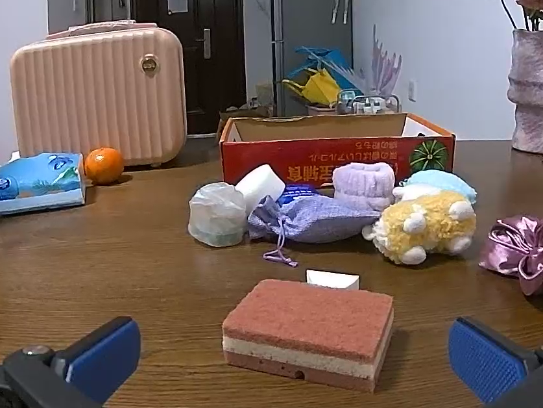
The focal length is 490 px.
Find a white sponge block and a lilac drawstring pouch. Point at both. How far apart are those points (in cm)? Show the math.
White sponge block: pixel (260, 181), depth ≈ 55.0 cm
Lilac drawstring pouch: pixel (314, 219), depth ≈ 45.7 cm
Gap in the image plane ≈ 7.0 cm
Depth gap = 55.0 - 45.7 = 9.3 cm
Distance = √(gap in the image plane² + depth gap²) = √(7.0² + 9.3²) = 11.6 cm
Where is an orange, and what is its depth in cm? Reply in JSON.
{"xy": [105, 164], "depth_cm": 70.8}
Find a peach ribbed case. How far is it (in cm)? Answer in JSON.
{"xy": [87, 88], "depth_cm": 73.8}
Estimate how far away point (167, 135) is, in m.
0.785
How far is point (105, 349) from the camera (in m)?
0.115
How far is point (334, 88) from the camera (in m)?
2.869
